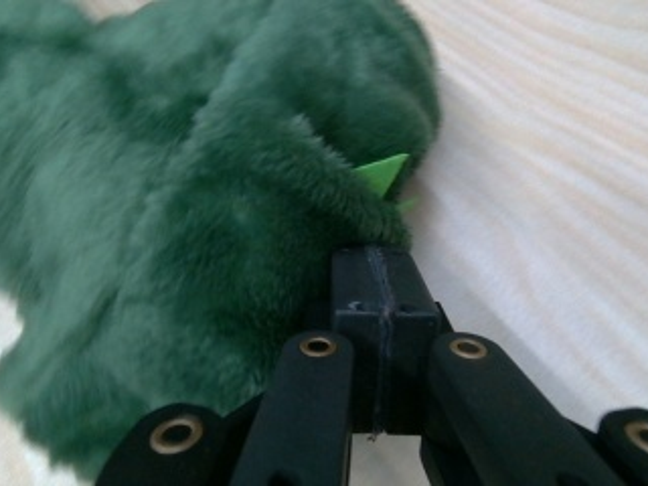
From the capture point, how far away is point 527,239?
135mm

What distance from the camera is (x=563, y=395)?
115mm

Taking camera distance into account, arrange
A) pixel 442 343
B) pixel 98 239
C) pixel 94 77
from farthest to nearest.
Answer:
pixel 94 77 > pixel 98 239 > pixel 442 343

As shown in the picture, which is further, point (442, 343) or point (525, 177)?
point (525, 177)

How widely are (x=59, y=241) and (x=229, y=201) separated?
43 millimetres

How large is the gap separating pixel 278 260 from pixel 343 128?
0.039m

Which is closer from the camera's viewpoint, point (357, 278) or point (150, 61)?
point (357, 278)

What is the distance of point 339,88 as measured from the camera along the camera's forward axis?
4.26 inches

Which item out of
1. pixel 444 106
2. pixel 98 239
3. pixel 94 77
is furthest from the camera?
pixel 444 106

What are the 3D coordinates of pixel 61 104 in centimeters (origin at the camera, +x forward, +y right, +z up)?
(11.2, -6.7, 3.5)

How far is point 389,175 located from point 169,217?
5.1 cm

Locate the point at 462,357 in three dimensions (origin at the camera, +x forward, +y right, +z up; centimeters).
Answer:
(6.9, 2.2, -1.8)

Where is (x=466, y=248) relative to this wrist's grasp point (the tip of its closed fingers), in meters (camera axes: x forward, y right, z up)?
(0.026, 0.036, 0.005)

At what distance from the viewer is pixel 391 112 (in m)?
0.113

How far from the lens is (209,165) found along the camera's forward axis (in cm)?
9.0

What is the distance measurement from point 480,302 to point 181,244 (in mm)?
87

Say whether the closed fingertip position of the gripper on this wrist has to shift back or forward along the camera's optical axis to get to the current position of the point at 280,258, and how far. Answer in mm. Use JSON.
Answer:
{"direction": "back", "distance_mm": 20}

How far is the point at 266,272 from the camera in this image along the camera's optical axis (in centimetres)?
9.1

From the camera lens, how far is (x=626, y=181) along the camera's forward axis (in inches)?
5.42

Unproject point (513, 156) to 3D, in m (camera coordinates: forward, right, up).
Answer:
(0.149, 0.064, 0.029)

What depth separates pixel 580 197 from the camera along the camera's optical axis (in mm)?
138

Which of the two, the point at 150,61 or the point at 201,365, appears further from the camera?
the point at 150,61

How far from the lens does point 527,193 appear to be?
0.467 ft

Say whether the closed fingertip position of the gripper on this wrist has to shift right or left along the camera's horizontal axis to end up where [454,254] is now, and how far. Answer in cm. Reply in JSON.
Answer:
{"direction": "right", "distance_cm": 3.2}

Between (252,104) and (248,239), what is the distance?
29 mm

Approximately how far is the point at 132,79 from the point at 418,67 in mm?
80

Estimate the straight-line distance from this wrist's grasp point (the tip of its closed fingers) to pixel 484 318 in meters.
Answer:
0.044
